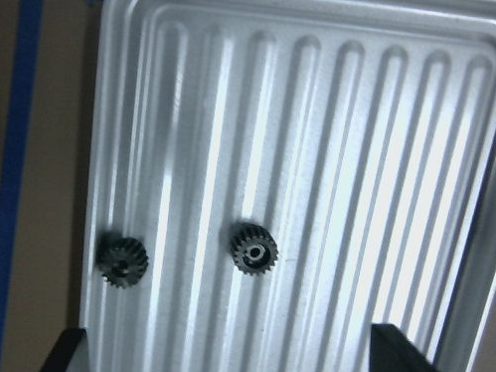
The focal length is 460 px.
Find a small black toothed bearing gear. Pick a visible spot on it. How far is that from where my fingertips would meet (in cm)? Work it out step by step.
Where the fingertips would meet: at (225, 336), depth ~ 16.0 cm
Small black toothed bearing gear: at (254, 250), depth ~ 22.1 cm
Forward = object depth - fingertip depth = 22.1 - 16.0 = 6.1 cm
Right of the fingertips ~ 1.8 cm
Down from the fingertips ~ -1.9 cm
Total distance = sqrt(forward**2 + right**2 + down**2) = sqrt(6.1**2 + 1.8**2 + (-1.9)**2) = 6.6 cm
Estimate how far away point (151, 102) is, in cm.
20.9
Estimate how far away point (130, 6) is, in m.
0.197
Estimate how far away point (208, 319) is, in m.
0.235
